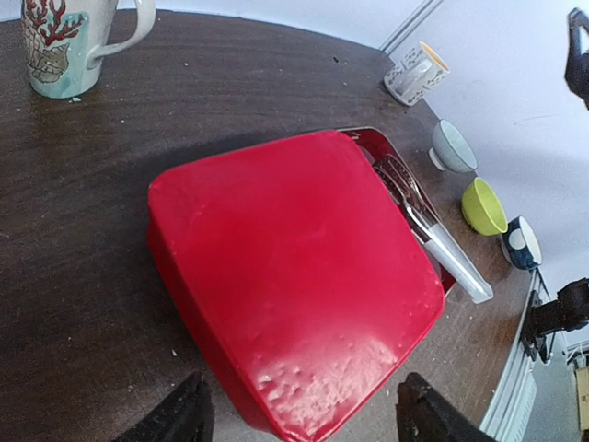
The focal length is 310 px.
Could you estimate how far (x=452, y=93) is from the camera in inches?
27.53

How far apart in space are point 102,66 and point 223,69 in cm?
14.8

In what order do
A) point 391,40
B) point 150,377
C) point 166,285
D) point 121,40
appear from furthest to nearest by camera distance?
1. point 391,40
2. point 121,40
3. point 166,285
4. point 150,377

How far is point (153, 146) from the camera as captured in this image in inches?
9.53

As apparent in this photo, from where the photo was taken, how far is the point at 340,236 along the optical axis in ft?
0.681

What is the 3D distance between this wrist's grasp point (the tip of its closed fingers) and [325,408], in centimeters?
7.9

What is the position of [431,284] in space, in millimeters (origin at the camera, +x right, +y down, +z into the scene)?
(107, 45, 241)

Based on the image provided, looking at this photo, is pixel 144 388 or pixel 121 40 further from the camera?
pixel 121 40

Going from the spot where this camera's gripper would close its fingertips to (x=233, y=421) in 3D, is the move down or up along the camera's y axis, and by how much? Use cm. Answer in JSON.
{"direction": "down", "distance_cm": 7.8}

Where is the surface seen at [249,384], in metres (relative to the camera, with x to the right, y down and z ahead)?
(-0.027, 0.079, 0.144)

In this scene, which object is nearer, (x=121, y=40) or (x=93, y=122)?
(x=93, y=122)

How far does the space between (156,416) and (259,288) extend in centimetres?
10.4

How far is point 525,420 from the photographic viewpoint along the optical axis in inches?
14.35

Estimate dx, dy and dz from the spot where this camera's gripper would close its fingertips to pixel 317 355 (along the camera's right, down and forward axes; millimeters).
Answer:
(8, 18, 73)

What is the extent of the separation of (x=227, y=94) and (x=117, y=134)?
0.463 feet

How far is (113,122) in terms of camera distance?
0.751ft

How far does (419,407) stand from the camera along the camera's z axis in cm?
7.4

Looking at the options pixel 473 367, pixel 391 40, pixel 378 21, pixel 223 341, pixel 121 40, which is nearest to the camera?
pixel 223 341

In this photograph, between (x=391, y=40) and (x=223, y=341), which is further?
(x=391, y=40)

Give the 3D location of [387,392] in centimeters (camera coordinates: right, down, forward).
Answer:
(8.1, 15.4, 25.8)

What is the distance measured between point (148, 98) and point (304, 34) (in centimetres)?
38.2

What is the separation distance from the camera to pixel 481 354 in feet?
1.202

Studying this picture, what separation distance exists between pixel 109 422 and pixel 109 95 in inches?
10.74

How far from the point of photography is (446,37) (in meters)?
0.651

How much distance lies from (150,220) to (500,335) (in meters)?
0.515

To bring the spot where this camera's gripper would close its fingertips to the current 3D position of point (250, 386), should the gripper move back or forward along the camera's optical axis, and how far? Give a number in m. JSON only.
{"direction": "forward", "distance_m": 0.051}

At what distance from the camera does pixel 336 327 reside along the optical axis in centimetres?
17.9
